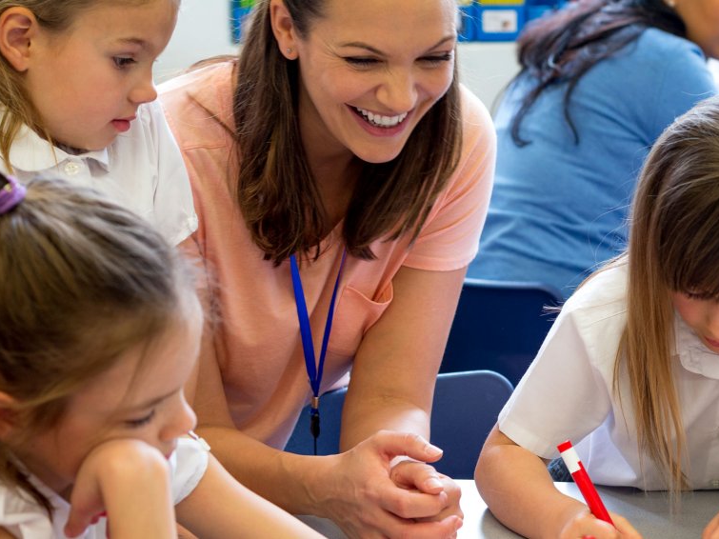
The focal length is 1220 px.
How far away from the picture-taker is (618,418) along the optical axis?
1.26 metres

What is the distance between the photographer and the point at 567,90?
2.19 meters

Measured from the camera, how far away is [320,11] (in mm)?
1261

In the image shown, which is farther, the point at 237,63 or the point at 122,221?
the point at 237,63

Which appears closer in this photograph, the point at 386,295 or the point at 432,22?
the point at 432,22

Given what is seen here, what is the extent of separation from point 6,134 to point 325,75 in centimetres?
33

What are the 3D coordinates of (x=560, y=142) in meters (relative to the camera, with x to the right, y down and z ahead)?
(0.36, -0.23, 2.19)

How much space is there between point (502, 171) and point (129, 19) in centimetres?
119

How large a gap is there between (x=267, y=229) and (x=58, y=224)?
50 cm

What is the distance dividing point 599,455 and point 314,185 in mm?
435

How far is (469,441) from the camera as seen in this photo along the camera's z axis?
1615mm

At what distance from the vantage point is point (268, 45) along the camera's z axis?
4.40 ft

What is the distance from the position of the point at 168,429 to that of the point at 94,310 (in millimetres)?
127

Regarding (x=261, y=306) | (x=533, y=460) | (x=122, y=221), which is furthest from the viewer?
(x=261, y=306)

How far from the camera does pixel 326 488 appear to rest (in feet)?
4.03

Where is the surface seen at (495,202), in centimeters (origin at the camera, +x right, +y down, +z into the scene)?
(25, -12, 225)

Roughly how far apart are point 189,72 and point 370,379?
1.38 feet

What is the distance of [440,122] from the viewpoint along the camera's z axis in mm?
1370

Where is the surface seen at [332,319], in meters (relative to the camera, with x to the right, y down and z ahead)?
(-0.03, 0.06, 1.47)

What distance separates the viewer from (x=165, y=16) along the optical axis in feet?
3.90

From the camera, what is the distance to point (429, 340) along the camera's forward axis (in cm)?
146

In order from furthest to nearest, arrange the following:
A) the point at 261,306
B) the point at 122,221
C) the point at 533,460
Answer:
the point at 261,306, the point at 533,460, the point at 122,221
